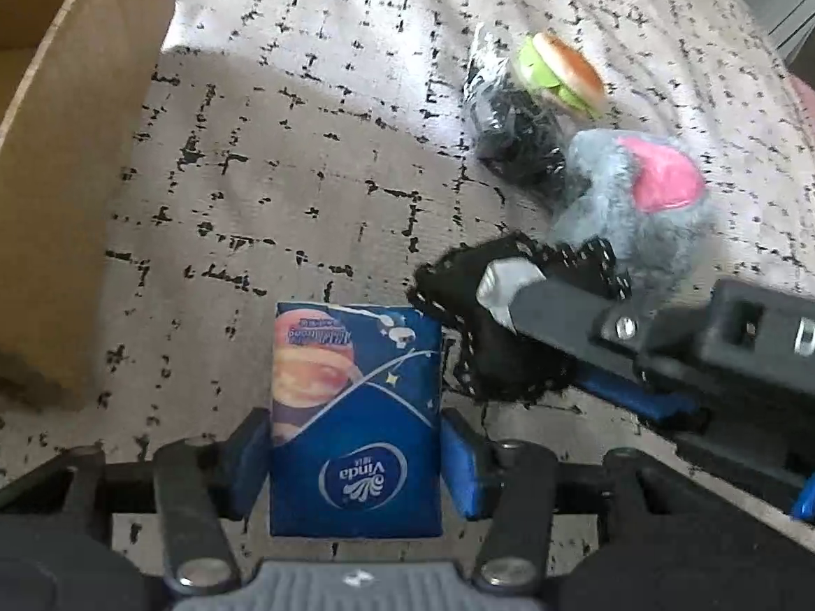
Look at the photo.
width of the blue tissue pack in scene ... 43 millimetres
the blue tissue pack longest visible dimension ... 61 millimetres
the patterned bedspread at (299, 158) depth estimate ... 224 millimetres
